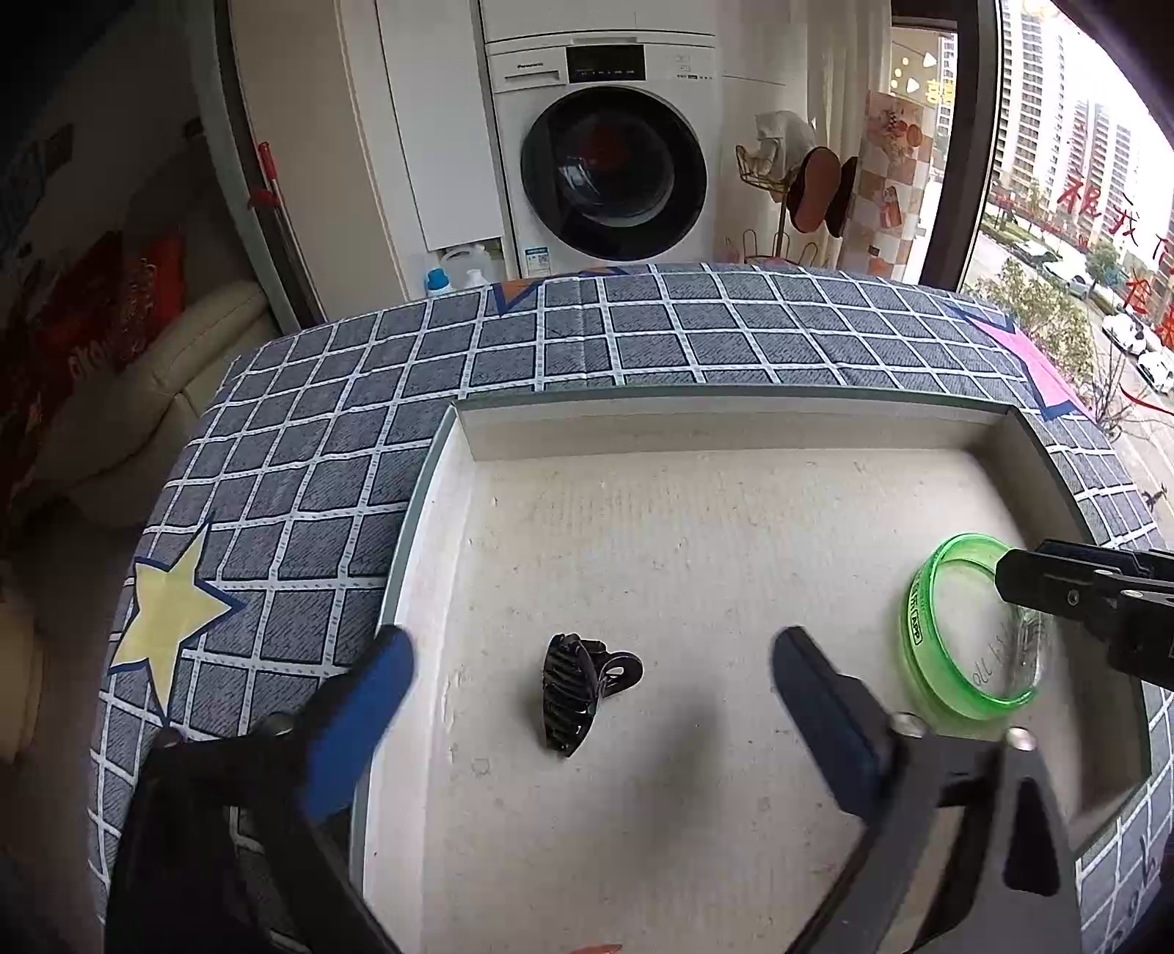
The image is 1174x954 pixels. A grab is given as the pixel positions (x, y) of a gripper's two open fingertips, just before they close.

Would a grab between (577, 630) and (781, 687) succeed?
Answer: No

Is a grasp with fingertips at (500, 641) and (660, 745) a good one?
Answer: Yes

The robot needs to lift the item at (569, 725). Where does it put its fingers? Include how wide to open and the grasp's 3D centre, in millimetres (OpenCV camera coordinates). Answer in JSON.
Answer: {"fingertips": [[525, 644], [634, 739]], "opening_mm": 47, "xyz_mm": [-5, 58, 131]}

